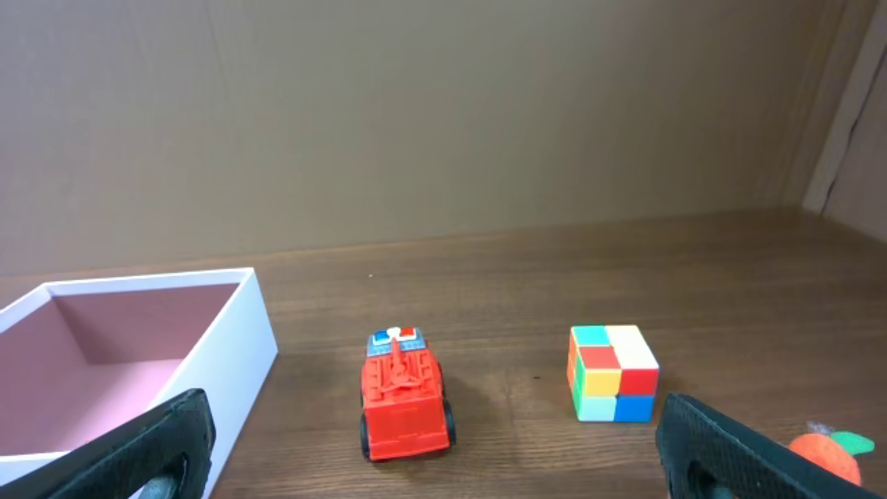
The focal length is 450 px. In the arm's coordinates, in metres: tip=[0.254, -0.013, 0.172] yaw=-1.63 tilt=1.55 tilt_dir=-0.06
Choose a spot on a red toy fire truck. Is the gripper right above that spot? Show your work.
Red toy fire truck: pixel (408, 424)
Where the gripper would land: below the picture
Offset right in the picture ≈ -0.030 m
Offset up in the picture ≈ 0.129 m
Picture right, in the arm's axes = (cos(yaw), sin(yaw)) = (cos(-1.63), sin(-1.63)) = (-0.059, -0.998)
Picture up, in the arm's axes = (-sin(yaw), cos(yaw)) = (0.998, -0.059)
Move = offset right × picture right + offset up × picture up = -0.030 × (-0.059, -0.998) + 0.129 × (0.998, -0.059) = (0.131, 0.022) m
Target = tip + move = (0.254, -0.013) + (0.131, 0.022) = (0.385, 0.009) m
Distance to move = √(0.131² + 0.022²) = 0.133 m
Lined up (within 0.02 m)? 0.133 ≥ 0.02, so no
